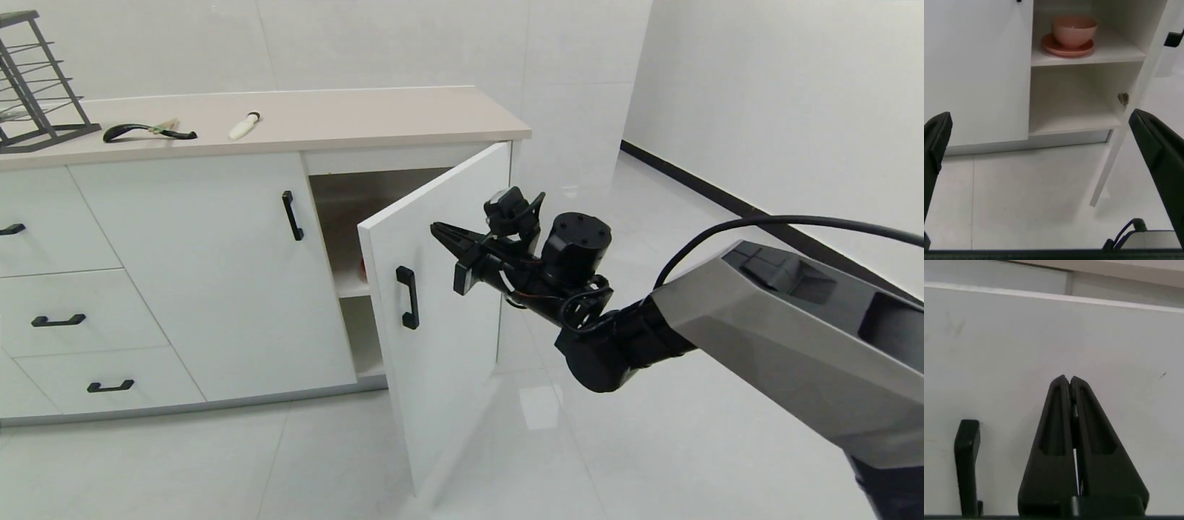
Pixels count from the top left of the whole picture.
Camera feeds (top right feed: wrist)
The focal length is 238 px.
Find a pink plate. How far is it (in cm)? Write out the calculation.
Location: (1066, 52)
Opposite edges: (1041, 42), (1092, 51)
Size in the image = √((1092 − 1041)² + (51 − 42)²) = 52 px
Real size ≈ 16.0 cm
Depth = focal length × real size / size in the image = 238 × 16.0 / 52 = 73.2 cm
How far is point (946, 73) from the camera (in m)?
0.650
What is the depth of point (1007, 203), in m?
0.772
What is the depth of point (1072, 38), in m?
0.702
